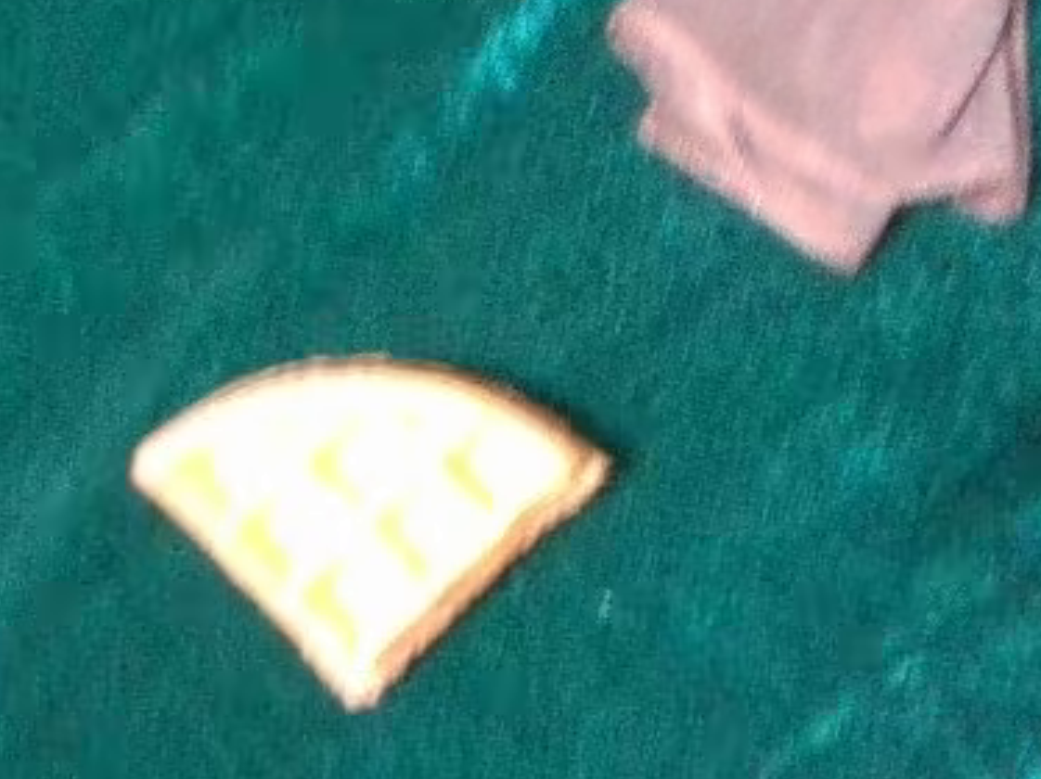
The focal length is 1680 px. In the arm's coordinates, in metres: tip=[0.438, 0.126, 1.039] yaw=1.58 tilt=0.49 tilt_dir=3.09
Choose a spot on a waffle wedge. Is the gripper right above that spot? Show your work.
Waffle wedge: at (371, 510)
Going straight down, the gripper lands at: (473, 549)
Error right in the picture: about -0.025 m
Error up in the picture: about 0.009 m
Picture right, in the arm's axes = (cos(yaw), sin(yaw)) = (cos(1.58), sin(1.58)) = (-0.009, 1.000)
Picture up, in the arm's axes = (-sin(yaw), cos(yaw)) = (-1.000, -0.009)
Move = error right * picture right + error up * picture up = -0.025 * (-0.009, 1.000) + 0.009 * (-1.000, -0.009) = (-0.009, -0.025) m
New position = tip + move = (0.438, 0.126) + (-0.009, -0.025) = (0.429, 0.101) m
Distance to move = sqrt((-0.009)^2 + (-0.025)^2) = 0.027 m
Lined up (within 0.02 m)? 0.027 >= 0.02, so no
